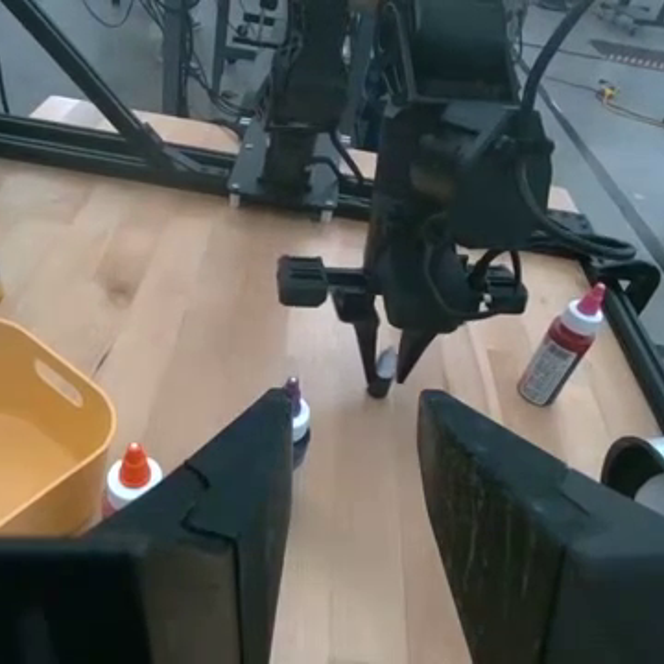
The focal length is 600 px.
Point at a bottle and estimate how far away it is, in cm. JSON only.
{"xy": [576, 325], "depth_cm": 47.4}
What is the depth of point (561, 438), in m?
0.494
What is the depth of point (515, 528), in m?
0.066
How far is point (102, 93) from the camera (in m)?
0.631
